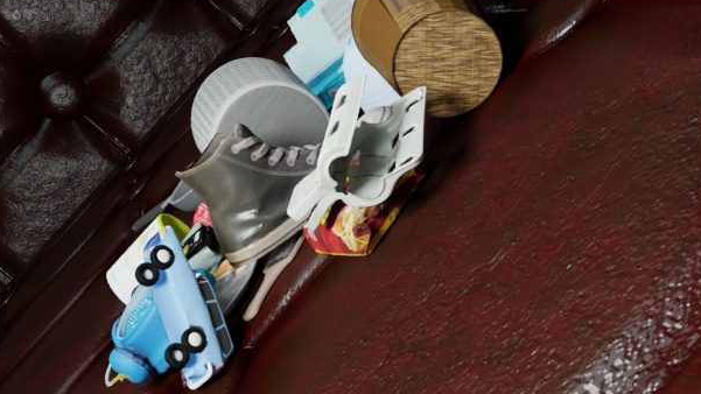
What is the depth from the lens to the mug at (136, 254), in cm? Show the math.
Opposite edges: (179, 218), (113, 293)
Actual span across the view ≈ 12.8 cm
Span in pixels = √((179 - 113)² + (293 - 218)²) = 100 px
Focal length ≈ 1070 px
Distance from the camera = focal length · actual span / span in pixels = 1070 · 12.8 / 100 = 137.0 cm
